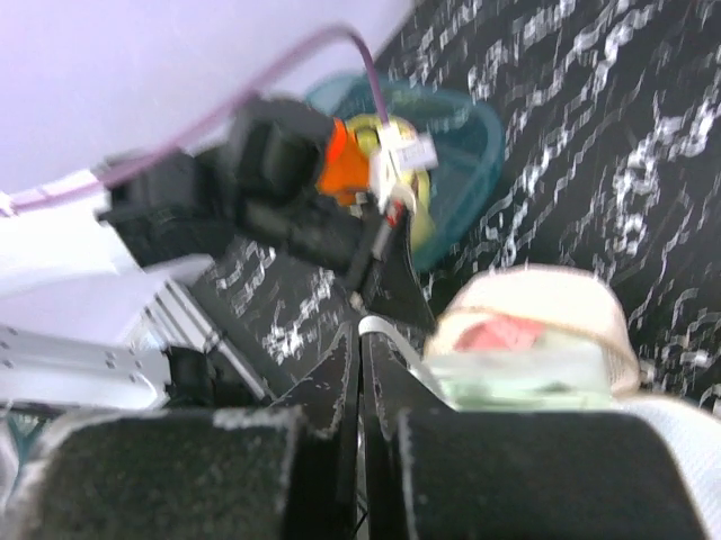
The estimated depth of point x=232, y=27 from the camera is 67.5 cm.
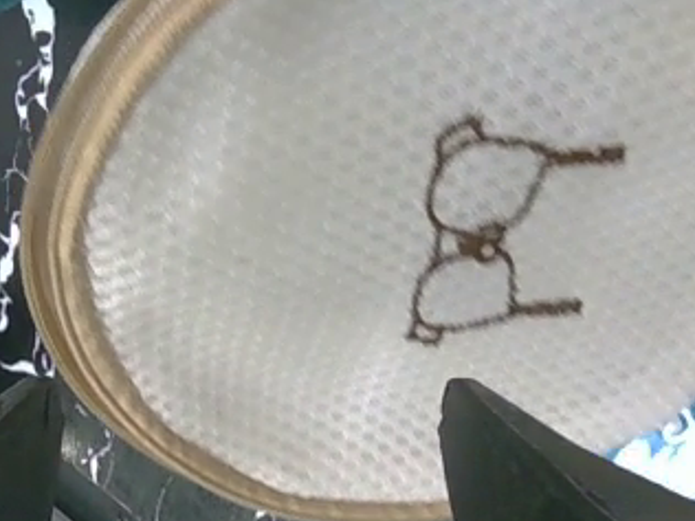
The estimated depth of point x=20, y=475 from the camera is 11.8 cm.
